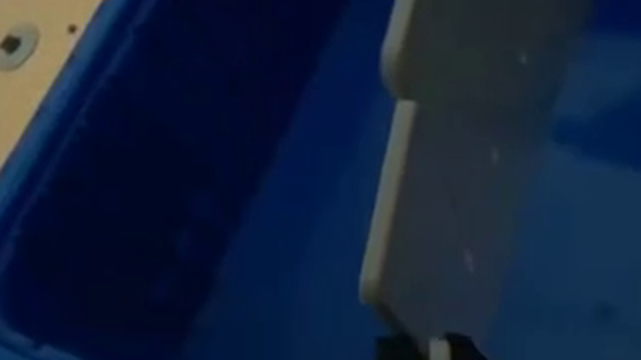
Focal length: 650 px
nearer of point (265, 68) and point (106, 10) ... Point (106, 10).
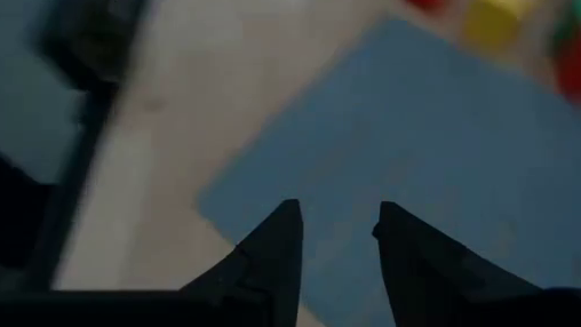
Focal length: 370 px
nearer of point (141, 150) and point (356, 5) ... Point (141, 150).
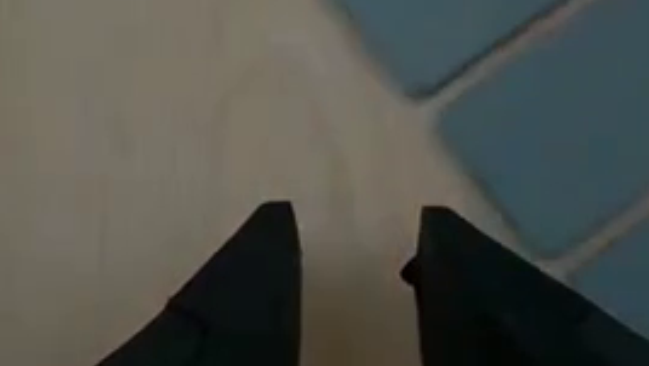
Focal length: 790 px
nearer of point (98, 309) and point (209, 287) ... Point (209, 287).
